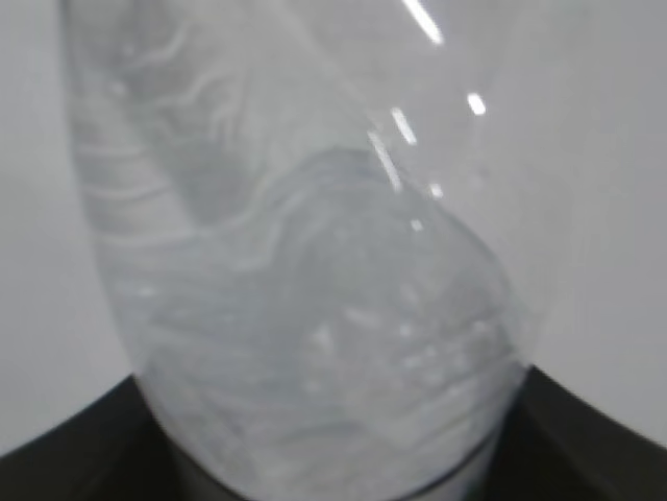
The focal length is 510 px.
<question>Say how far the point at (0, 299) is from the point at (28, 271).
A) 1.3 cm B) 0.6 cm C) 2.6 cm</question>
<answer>C</answer>
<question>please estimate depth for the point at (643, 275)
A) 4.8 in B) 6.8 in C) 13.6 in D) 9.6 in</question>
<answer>C</answer>
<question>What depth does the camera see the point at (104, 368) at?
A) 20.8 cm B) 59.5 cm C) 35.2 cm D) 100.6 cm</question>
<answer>C</answer>
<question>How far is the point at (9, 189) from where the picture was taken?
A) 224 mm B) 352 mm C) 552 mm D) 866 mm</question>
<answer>B</answer>
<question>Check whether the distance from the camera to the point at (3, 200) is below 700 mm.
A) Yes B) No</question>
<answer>A</answer>
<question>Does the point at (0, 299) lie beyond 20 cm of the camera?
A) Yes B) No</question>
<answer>A</answer>
